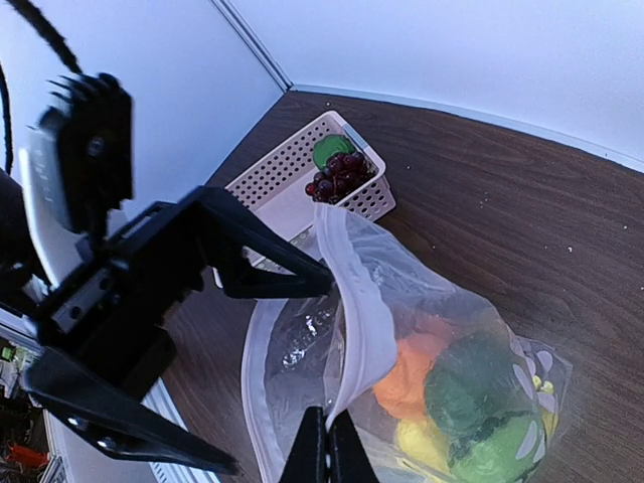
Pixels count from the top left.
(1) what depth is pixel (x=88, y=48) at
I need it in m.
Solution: 0.543 metres.
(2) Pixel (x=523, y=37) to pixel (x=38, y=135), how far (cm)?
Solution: 49.8 centimetres.
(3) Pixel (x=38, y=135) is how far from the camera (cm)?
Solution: 7.4 centimetres.
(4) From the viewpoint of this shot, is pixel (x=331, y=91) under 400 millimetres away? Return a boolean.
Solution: False
